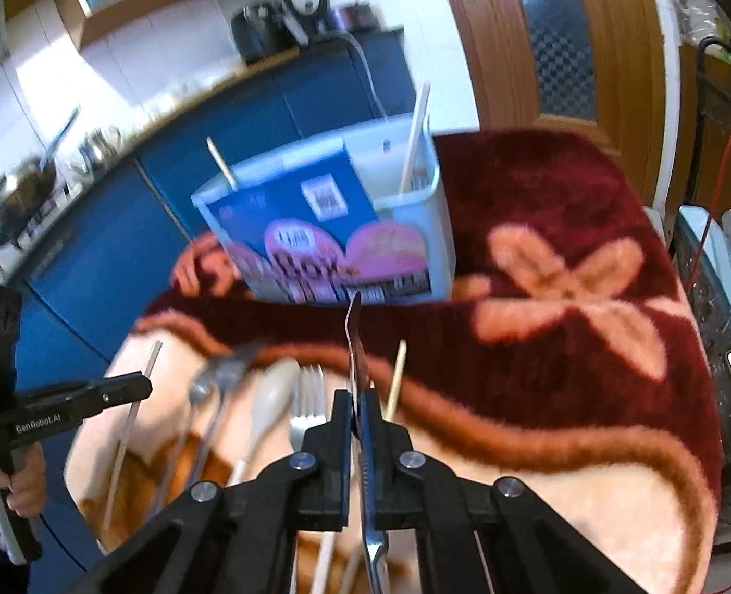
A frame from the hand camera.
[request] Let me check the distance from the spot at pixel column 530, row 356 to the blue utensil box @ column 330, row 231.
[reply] 144 mm
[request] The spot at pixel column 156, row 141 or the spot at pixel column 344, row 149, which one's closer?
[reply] The spot at pixel column 344, row 149
